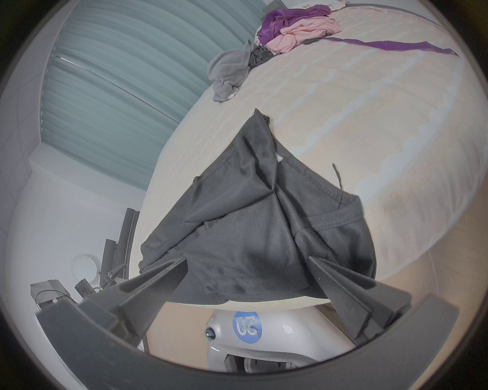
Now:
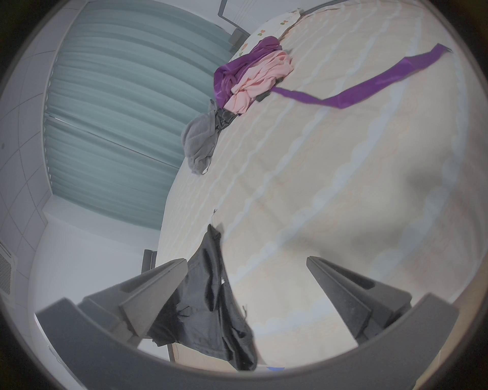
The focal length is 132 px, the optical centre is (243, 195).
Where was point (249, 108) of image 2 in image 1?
[294, 48]
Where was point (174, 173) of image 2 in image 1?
[173, 129]
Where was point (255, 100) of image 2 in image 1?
[301, 44]
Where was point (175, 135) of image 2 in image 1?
[185, 88]
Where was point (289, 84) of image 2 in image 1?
[340, 36]
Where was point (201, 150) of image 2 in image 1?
[231, 77]
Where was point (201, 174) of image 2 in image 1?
[226, 99]
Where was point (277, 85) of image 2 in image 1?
[327, 36]
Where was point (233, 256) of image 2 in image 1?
[297, 128]
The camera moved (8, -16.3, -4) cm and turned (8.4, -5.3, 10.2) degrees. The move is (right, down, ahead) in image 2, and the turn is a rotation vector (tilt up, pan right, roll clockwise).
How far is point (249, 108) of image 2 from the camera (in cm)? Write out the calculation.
Same point in image 1: (294, 48)
Lens distortion: too large to triangulate
Estimated depth: about 33.0 cm
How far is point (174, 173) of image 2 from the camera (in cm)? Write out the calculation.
Same point in image 1: (173, 129)
Lens distortion: too large to triangulate
Estimated depth: about 172.0 cm
